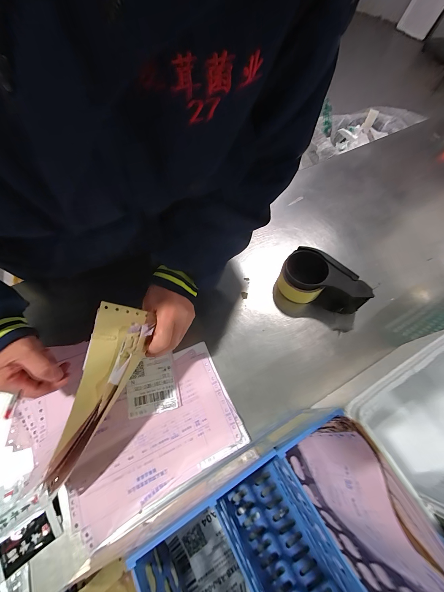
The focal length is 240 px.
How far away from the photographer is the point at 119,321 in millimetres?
294

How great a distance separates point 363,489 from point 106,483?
31.7 cm

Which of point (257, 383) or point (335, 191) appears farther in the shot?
point (335, 191)

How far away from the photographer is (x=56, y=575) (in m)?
0.286

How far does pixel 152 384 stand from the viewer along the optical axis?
0.380 meters

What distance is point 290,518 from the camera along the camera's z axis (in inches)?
12.28

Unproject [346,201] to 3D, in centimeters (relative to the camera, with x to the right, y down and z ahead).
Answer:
(31.5, -24.0, 60.3)

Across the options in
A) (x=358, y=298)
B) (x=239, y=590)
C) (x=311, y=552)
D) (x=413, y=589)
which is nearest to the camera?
(x=413, y=589)

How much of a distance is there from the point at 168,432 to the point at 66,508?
150mm

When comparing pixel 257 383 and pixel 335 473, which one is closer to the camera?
pixel 335 473

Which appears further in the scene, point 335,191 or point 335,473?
point 335,191

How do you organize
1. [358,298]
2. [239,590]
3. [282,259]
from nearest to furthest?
[239,590] → [358,298] → [282,259]

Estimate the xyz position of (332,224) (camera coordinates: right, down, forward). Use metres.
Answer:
(0.260, -0.168, 0.560)

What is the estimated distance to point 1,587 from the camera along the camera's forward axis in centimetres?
27.4

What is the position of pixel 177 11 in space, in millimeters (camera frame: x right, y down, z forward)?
(-22, -138, 115)

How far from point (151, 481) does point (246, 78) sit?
443 mm

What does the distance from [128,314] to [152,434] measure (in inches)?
7.48

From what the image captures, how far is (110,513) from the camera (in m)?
0.311

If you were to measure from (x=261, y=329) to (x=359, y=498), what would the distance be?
0.260 metres

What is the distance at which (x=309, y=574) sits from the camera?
0.289 meters

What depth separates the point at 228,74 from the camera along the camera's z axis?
14.0 cm

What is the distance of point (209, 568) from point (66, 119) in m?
0.451

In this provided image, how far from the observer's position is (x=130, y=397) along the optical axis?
1.219 ft
